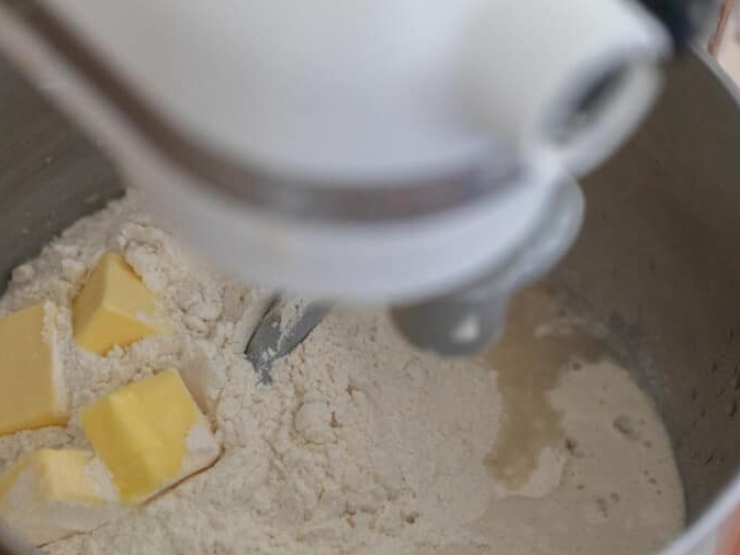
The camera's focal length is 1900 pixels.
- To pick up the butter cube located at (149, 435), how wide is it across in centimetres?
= 3.3
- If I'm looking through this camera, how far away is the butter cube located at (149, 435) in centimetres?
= 47.9
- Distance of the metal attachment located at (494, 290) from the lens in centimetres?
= 36.2
